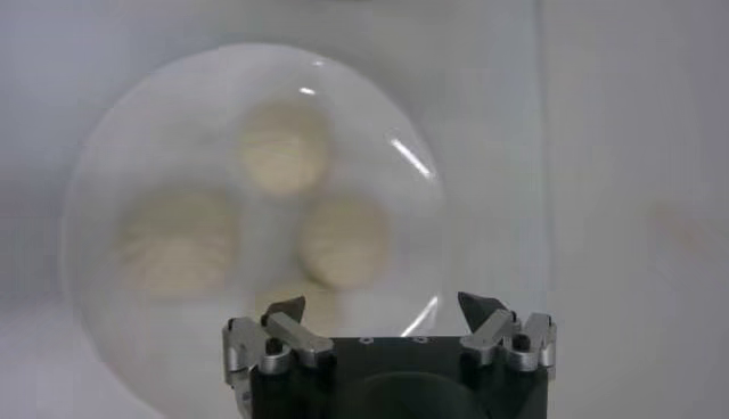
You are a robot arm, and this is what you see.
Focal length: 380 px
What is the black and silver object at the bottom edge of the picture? Your gripper
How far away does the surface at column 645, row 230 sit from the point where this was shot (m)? Looks like 0.460 m.
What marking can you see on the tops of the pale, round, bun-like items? They have faint pleat-like folds on top.
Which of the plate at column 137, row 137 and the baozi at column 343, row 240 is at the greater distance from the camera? That would be the baozi.
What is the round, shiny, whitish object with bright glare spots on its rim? A plate
